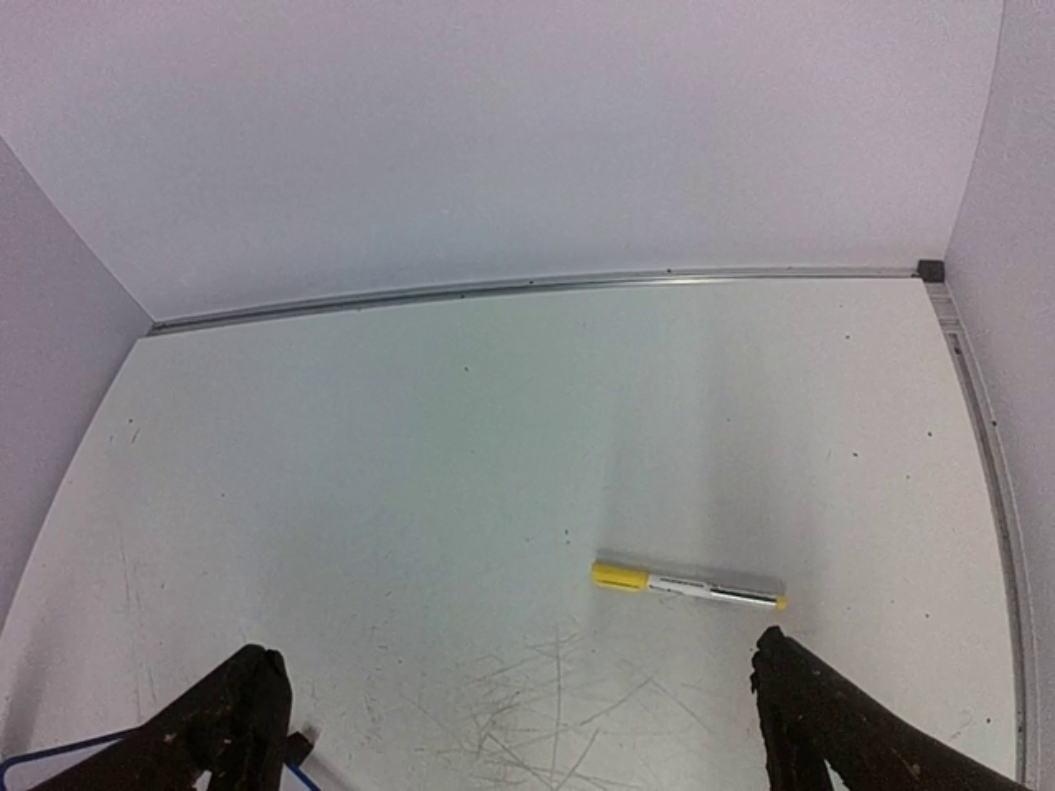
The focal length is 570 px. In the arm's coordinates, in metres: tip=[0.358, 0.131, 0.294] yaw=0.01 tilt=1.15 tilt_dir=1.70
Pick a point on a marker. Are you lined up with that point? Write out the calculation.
Marker: at (617, 577)
Where the gripper would land if lowered vertically: (639, 745)
Error right in the picture ~ -0.006 m
Error up in the picture ~ 0.121 m
Picture right, in the arm's axes = (cos(yaw), sin(yaw)) = (cos(0.01), sin(0.01)) = (1.000, 0.010)
Picture up, in the arm's axes = (-sin(yaw), cos(yaw)) = (-0.010, 1.000)
Move = error right * picture right + error up * picture up = -0.006 * (1.000, 0.010) + 0.121 * (-0.010, 1.000) = (-0.007, 0.121) m
Target = tip + move = (0.358, 0.131) + (-0.007, 0.121) = (0.351, 0.252) m
Length of the move = sqrt((-0.007)**2 + 0.121**2) = 0.121 m
Lined up (within 0.02 m)? 0.121 >= 0.02, so no
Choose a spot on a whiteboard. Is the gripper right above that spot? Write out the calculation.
Whiteboard: at (379, 495)
Where the gripper would land if lowered vertically: (639, 745)
Error right in the picture ~ -0.209 m
Error up in the picture ~ 0.220 m
Picture right, in the arm's axes = (cos(yaw), sin(yaw)) = (cos(0.01), sin(0.01)) = (1.000, 0.010)
Picture up, in the arm's axes = (-sin(yaw), cos(yaw)) = (-0.010, 1.000)
Move = error right * picture right + error up * picture up = -0.209 * (1.000, 0.010) + 0.220 * (-0.010, 1.000) = (-0.211, 0.218) m
Target = tip + move = (0.358, 0.131) + (-0.211, 0.218) = (0.147, 0.349) m
Length of the move = sqrt((-0.211)**2 + 0.218**2) = 0.303 m
Lined up (within 0.02 m)? 0.303 >= 0.02, so no
